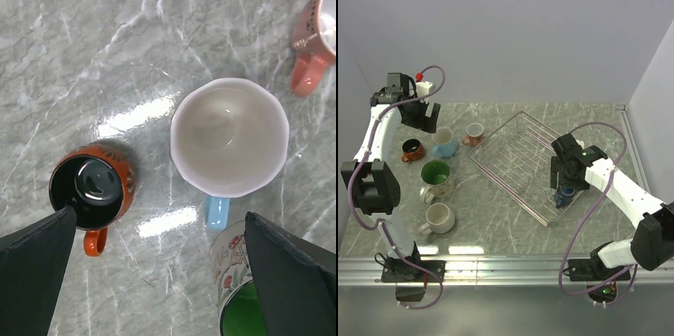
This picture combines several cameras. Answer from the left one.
How wide do my fingers need to spread to hold the light blue mug at pixel (x=228, y=138), in cm?
8.2

Estimate the camera's range to the orange-red mug at pixel (x=91, y=191). (Unit: cm)
31.8

what depth is the light blue mug at pixel (x=228, y=138) at
(Unit: cm)
31.2

